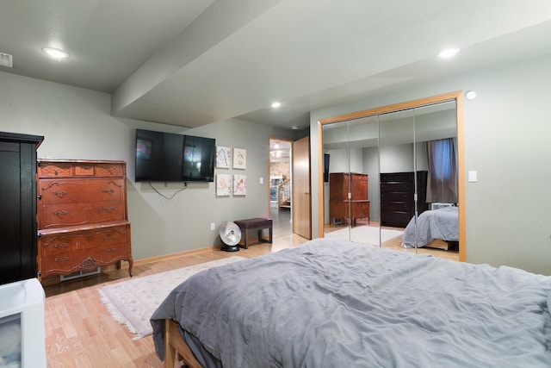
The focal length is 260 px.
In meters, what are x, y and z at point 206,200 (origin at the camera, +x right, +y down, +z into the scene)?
(-1.26, 0.30, 4.66)

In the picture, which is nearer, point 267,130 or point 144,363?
point 144,363

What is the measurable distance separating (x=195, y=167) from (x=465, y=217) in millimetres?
3910

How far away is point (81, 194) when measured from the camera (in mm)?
3055

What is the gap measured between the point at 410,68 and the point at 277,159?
9.43 m

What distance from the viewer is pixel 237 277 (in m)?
1.47

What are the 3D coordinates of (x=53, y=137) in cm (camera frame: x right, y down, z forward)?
(-278, -58, 322)

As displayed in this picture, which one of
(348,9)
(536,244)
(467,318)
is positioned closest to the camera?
(467,318)

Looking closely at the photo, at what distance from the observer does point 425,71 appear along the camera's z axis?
3.03 m

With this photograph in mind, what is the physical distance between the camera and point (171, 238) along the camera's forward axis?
165 inches

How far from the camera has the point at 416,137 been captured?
3.63 meters

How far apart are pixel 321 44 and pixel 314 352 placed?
1.80 metres

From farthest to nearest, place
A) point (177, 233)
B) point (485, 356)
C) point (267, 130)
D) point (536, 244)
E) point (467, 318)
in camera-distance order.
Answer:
1. point (267, 130)
2. point (177, 233)
3. point (536, 244)
4. point (467, 318)
5. point (485, 356)

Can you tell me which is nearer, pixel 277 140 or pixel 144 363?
pixel 144 363

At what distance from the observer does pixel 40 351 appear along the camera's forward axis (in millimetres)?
855

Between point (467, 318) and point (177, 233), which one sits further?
point (177, 233)

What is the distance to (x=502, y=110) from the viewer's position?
9.42 ft

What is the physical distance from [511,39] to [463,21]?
4.43 ft

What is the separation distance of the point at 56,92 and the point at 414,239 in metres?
5.16

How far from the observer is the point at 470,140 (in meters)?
3.07

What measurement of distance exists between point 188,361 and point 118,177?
265cm

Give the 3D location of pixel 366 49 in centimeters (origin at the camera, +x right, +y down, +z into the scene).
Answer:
(66, -97, 186)

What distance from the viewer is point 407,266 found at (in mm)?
1692
